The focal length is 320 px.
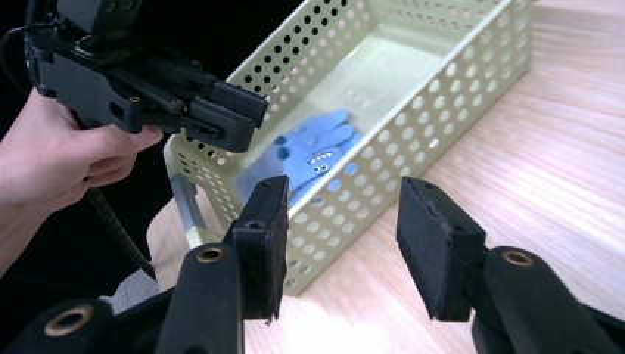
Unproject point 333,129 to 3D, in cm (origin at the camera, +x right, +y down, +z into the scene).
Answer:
(2.1, -4.7, 31.6)

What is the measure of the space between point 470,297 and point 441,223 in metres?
0.02

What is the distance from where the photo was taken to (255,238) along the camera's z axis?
70mm

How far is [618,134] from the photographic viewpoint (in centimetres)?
19.8

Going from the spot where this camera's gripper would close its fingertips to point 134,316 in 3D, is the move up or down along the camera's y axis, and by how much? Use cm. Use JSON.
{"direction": "down", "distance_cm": 2.0}

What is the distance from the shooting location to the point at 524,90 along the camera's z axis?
0.25 metres

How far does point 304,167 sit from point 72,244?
1131 mm

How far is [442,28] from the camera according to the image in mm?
305

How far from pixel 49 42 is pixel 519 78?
323mm

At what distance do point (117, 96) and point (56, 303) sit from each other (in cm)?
130.6

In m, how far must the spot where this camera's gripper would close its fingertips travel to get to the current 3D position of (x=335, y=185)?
0.09

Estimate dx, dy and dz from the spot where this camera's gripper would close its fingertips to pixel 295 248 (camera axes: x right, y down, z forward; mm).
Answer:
(-20, 43, 108)

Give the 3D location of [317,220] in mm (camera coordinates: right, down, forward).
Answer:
(4, 29, 216)

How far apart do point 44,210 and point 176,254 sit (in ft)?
0.52

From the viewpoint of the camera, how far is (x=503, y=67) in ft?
0.76

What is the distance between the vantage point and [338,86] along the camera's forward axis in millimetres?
370

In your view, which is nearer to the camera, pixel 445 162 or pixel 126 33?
pixel 126 33

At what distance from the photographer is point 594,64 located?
228 millimetres

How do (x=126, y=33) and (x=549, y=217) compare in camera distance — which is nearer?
(x=549, y=217)

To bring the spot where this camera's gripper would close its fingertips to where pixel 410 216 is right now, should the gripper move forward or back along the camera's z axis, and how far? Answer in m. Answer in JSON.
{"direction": "back", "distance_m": 0.019}

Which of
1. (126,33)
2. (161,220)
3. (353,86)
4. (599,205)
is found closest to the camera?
(599,205)

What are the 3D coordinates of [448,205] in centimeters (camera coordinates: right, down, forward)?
(3.5, 0.7, 8.1)

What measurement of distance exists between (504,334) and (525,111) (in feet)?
0.75

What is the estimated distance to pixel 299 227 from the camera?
211 mm

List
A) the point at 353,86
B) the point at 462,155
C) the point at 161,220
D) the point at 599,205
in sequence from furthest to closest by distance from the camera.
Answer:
the point at 161,220, the point at 353,86, the point at 462,155, the point at 599,205

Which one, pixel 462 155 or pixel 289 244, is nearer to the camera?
pixel 289 244

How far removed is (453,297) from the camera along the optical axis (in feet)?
0.24
